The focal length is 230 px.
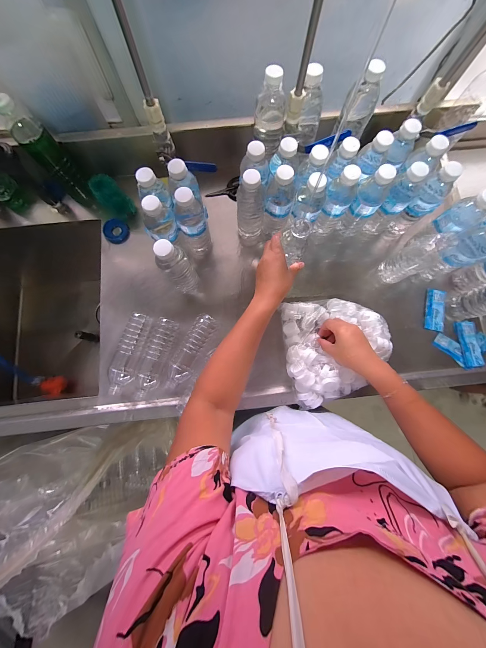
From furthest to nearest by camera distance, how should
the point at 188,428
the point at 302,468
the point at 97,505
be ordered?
the point at 97,505
the point at 188,428
the point at 302,468

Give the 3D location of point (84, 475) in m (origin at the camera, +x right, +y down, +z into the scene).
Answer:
(-0.418, 0.400, 0.617)

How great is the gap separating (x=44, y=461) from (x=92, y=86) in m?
0.909

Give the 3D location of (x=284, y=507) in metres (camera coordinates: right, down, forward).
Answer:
(0.037, 0.163, 0.207)

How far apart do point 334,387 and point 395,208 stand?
0.376 meters

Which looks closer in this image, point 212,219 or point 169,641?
point 169,641

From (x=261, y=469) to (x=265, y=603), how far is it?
0.106m

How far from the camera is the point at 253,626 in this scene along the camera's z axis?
0.464ft

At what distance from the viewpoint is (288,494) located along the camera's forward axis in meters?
0.210

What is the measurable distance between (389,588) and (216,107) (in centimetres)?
82.2

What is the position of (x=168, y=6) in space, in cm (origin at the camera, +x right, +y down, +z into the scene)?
(-13.9, -59.3, 43.6)

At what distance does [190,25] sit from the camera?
0.461 m

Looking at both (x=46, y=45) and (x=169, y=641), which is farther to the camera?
(x=46, y=45)

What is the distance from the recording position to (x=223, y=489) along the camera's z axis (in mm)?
232

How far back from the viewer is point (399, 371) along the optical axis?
542 mm

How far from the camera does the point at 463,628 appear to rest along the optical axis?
0.473 ft

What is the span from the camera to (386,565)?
0.563 feet

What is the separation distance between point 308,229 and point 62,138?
58.3 cm

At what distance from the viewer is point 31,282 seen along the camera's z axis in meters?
0.906

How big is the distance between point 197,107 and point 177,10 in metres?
0.140

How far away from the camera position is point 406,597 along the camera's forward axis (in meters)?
0.157

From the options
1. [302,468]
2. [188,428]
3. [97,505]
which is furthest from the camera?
[97,505]

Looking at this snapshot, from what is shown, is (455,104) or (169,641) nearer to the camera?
(169,641)
